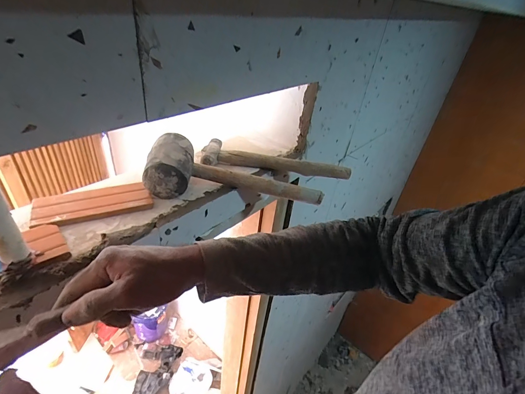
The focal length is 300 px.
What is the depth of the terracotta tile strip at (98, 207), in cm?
41.5
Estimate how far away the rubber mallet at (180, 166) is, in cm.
49.5
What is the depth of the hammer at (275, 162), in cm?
57.6
